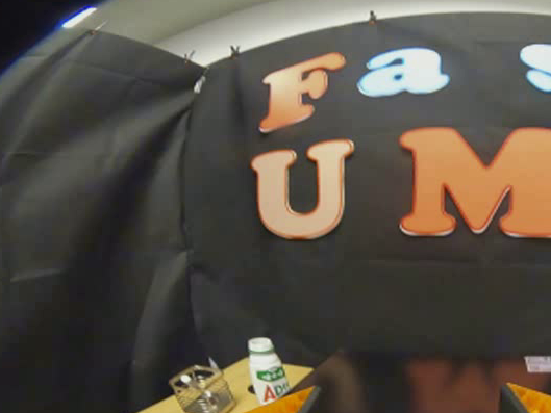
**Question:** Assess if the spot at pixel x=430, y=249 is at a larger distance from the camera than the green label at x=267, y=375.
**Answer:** Yes

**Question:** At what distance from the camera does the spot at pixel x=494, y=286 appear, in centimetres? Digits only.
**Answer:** 53.5

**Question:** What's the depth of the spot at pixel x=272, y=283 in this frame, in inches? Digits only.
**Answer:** 33.2

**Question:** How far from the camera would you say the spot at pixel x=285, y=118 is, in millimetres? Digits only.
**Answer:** 860

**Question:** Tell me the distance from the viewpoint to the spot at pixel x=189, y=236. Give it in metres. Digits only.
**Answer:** 1.034

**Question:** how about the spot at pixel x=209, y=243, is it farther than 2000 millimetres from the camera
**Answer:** No

